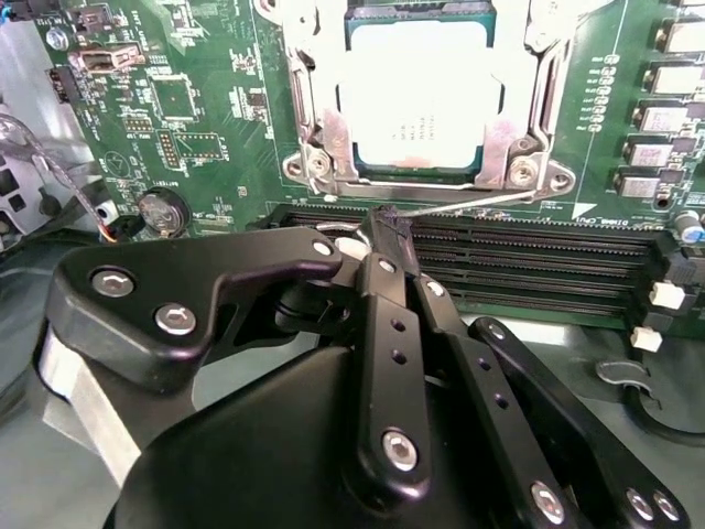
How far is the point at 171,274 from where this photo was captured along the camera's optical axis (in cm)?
8.0

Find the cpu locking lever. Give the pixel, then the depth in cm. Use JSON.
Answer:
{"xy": [475, 202], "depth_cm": 15.4}

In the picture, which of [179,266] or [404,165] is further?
[404,165]

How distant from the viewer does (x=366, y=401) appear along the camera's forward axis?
68 millimetres

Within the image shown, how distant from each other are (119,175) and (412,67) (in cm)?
14.0

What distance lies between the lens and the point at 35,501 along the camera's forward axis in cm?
13.5

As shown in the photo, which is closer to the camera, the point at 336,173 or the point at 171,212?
the point at 336,173

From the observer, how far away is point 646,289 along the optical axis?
144mm

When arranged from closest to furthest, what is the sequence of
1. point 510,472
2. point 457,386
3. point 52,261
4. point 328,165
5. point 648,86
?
point 510,472 → point 457,386 → point 648,86 → point 328,165 → point 52,261

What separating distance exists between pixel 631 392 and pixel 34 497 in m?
0.202

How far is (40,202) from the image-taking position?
23.4cm

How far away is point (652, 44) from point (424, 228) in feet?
0.282

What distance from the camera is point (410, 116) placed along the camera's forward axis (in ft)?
0.447

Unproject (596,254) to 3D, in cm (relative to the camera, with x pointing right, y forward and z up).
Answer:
(8.7, 15.3, 0.3)

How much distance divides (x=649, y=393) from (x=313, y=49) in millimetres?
163

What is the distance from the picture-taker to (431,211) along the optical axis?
0.528 ft

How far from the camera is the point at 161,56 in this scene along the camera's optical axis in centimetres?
15.5

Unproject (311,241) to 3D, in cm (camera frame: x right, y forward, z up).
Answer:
(-1.0, 11.3, 0.5)
